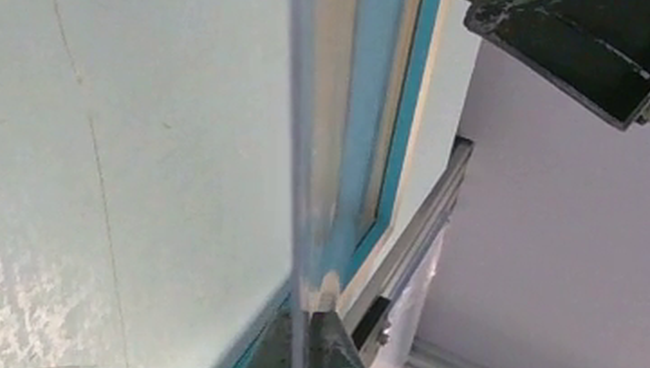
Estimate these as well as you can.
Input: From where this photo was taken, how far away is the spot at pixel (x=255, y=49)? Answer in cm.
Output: 24.6
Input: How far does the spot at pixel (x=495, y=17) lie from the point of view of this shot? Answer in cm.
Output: 32.9
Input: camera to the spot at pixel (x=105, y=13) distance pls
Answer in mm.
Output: 169
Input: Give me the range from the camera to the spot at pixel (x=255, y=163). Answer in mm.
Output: 280
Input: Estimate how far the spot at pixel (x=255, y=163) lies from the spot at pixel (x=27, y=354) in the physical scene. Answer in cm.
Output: 11.5
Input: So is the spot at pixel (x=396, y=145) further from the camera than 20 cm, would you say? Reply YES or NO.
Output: YES
